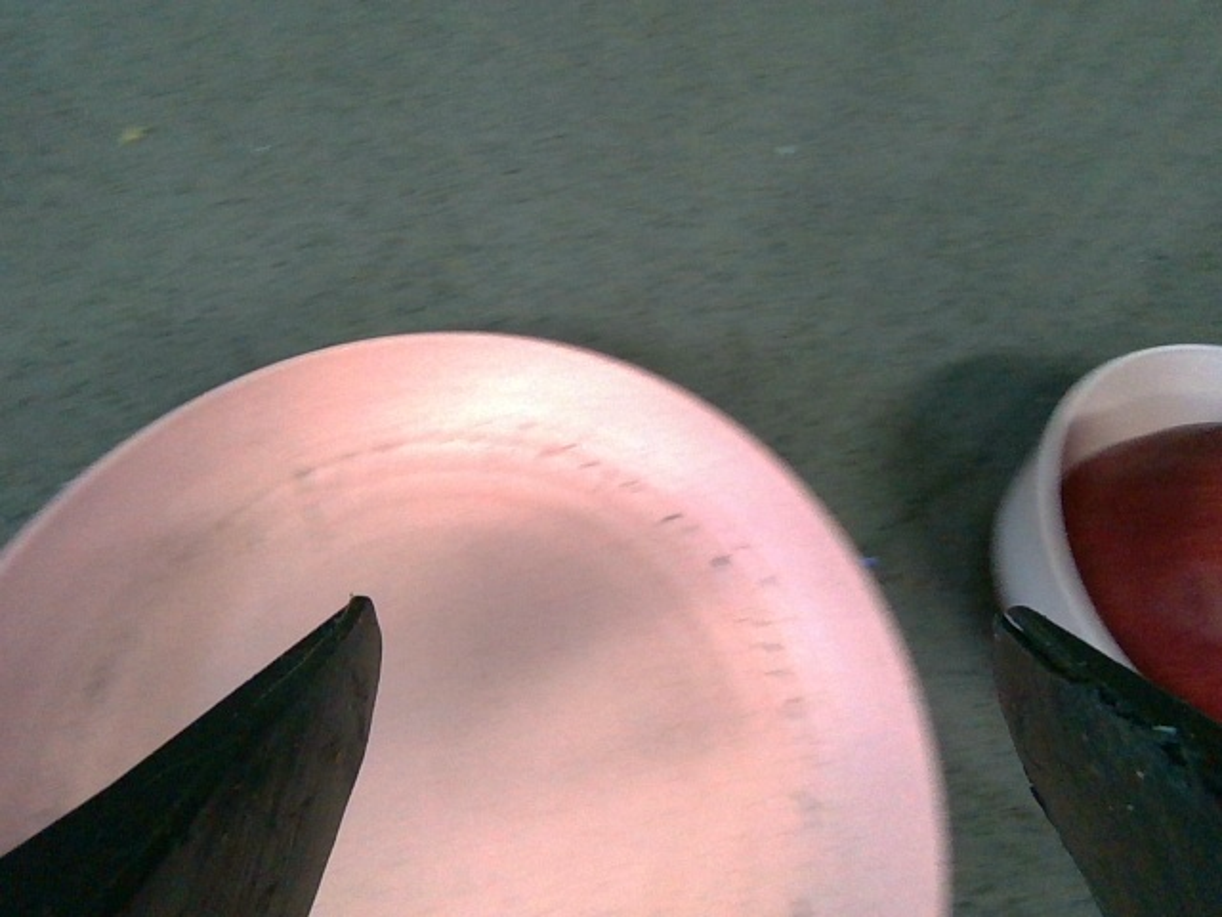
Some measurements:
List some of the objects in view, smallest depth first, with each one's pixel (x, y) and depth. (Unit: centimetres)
1. red apple: [1144, 516]; 17.8 cm
2. pink plate: [632, 665]; 20.2 cm
3. white cup: [1142, 392]; 22.1 cm

